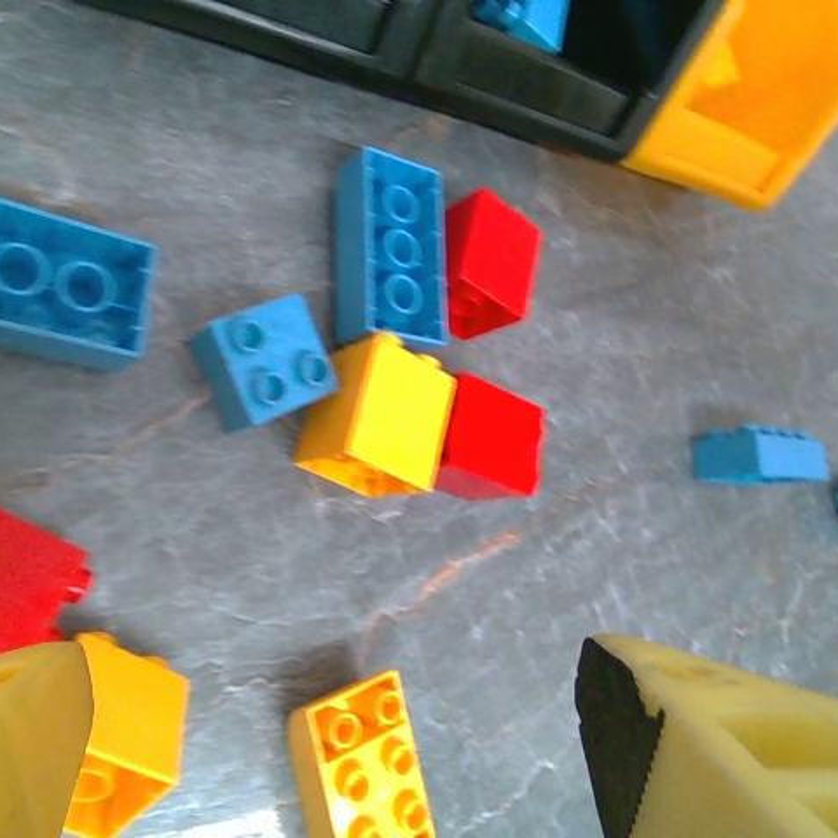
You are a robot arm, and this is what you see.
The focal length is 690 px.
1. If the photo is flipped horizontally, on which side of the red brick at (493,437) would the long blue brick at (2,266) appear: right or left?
right
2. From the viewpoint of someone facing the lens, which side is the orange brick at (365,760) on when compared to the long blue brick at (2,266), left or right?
left
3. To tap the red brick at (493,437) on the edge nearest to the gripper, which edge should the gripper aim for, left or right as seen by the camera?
left
